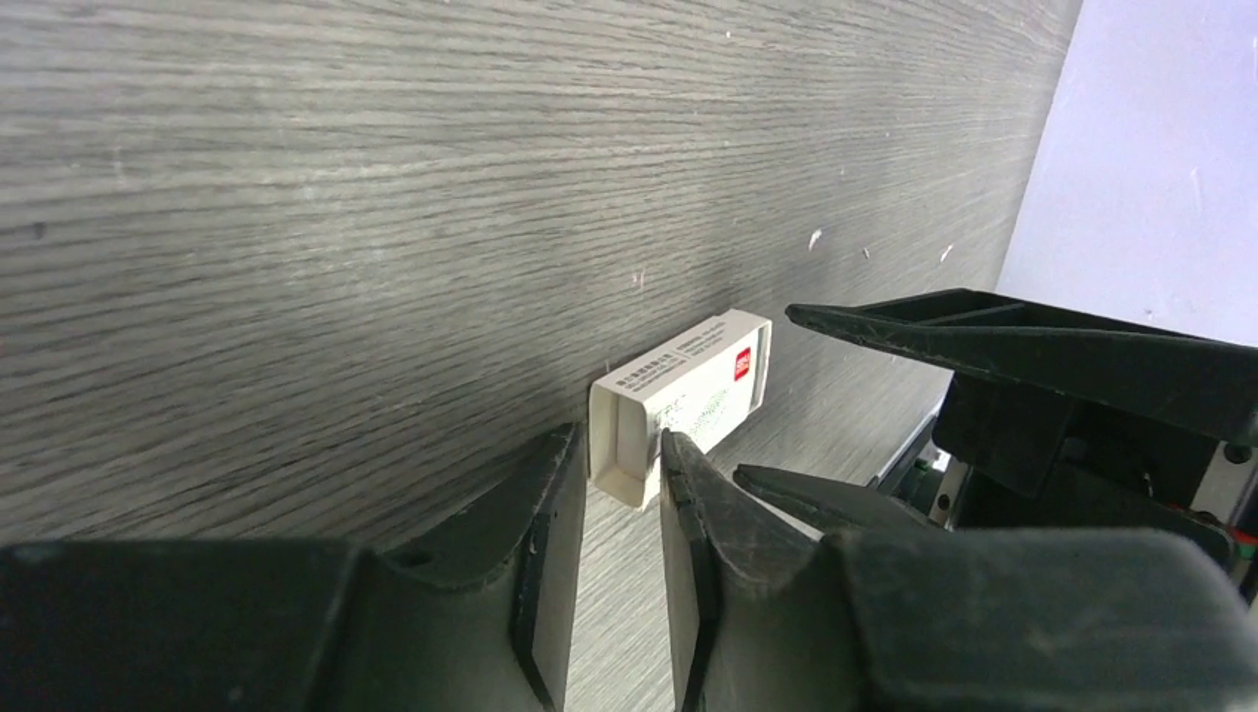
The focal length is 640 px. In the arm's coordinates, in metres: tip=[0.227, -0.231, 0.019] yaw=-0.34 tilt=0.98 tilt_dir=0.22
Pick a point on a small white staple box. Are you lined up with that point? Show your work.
Small white staple box: at (687, 389)
Where the gripper would land if it went straight down: (615, 436)
Offset right in the picture ≈ 0.019 m
Offset up in the picture ≈ 0.007 m
Picture right, in the arm's axes = (cos(yaw), sin(yaw)) = (cos(-0.34), sin(-0.34)) = (0.943, -0.333)
Picture up, in the arm's axes = (-sin(yaw), cos(yaw)) = (0.333, 0.943)
Move = offset right · picture right + offset up · picture up = 0.019 · (0.943, -0.333) + 0.007 · (0.333, 0.943) = (0.020, 0.000) m
New position = tip + move = (0.227, -0.231) + (0.020, 0.000) = (0.247, -0.231) m
Distance to move = √(0.020² + 0.000²) = 0.02000 m
Lined up (within 0.02 m)? 0.02000 ≥ 0.02, so no
